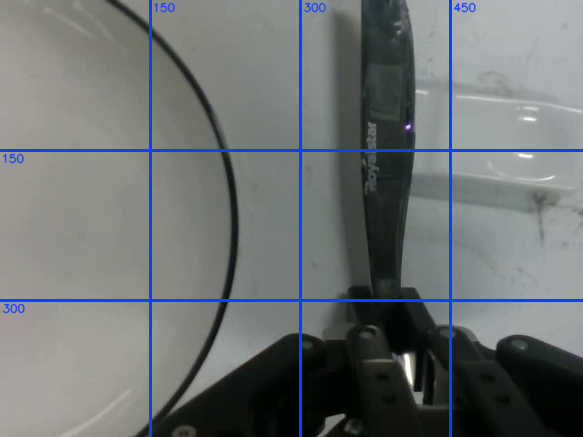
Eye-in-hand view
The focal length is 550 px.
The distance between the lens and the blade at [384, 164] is 0.174 m.
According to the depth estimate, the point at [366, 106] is 0.173 m from the camera.
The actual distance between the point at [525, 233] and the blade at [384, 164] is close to 0.079 m.
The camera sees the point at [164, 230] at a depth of 0.216 m.
